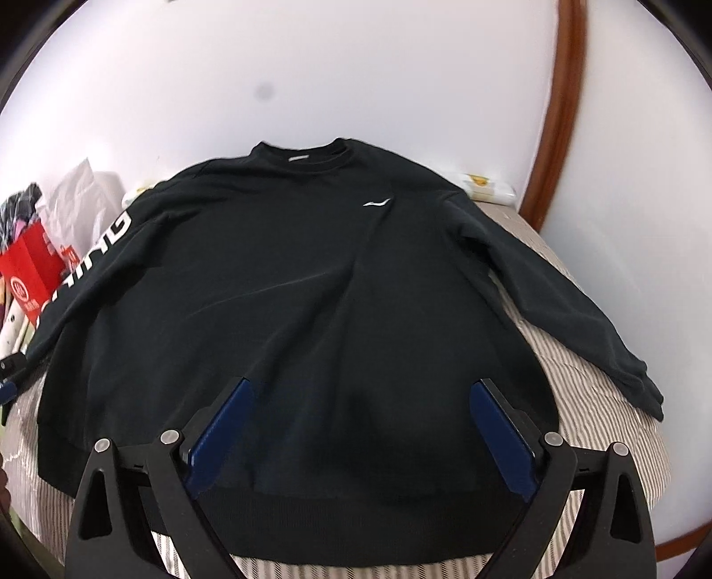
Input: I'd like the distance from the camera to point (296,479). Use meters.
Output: 0.149 m
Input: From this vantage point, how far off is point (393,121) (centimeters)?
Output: 47.6 cm
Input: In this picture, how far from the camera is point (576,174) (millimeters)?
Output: 423 mm
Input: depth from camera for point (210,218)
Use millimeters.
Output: 372 mm
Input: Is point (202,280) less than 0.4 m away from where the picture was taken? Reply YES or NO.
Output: YES
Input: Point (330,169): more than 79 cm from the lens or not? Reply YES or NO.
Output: NO
